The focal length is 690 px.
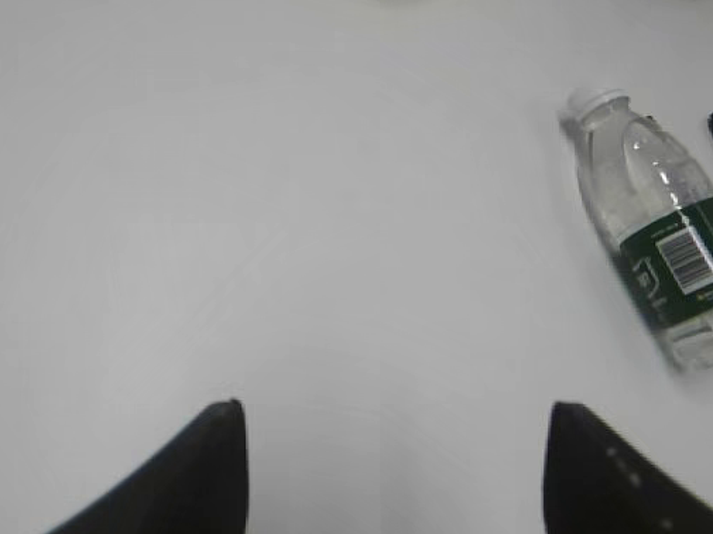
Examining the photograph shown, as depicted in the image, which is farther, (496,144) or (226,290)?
(496,144)

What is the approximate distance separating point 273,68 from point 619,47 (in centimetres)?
24.0

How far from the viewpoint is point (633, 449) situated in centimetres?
9.6

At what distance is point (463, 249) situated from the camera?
0.387m

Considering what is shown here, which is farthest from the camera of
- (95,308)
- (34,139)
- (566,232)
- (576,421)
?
(566,232)

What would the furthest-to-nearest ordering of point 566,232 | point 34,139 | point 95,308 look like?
point 566,232 > point 34,139 > point 95,308

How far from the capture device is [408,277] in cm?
37.3

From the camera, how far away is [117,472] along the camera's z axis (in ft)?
1.015

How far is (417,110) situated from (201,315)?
179 millimetres

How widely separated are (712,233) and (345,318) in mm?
195

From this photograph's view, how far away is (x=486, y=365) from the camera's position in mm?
363

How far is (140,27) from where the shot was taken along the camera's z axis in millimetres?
402

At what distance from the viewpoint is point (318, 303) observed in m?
0.358

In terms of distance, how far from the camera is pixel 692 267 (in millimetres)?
355

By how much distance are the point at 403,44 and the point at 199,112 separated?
0.447 feet

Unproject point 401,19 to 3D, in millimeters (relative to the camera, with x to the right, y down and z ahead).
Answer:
(29, -158, 444)

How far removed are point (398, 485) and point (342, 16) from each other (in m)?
0.282

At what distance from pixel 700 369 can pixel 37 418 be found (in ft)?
1.076

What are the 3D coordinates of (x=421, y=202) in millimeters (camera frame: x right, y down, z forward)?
(37, -37, 393)

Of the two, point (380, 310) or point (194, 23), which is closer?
point (380, 310)

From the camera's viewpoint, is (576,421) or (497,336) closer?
(576,421)

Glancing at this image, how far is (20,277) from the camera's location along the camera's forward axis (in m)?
0.334

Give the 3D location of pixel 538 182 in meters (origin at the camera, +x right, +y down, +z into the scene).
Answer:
(0.110, -0.051, 0.415)
